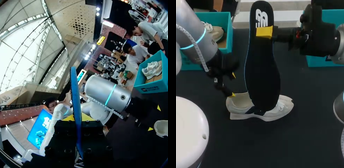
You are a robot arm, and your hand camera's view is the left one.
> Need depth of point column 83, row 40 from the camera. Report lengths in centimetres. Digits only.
593.8
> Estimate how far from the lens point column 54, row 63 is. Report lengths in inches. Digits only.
224.1
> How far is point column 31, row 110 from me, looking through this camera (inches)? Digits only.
120.2
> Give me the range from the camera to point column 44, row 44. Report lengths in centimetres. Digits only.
406.2
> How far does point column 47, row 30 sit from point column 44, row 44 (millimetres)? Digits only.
1075
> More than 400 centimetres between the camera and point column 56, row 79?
yes
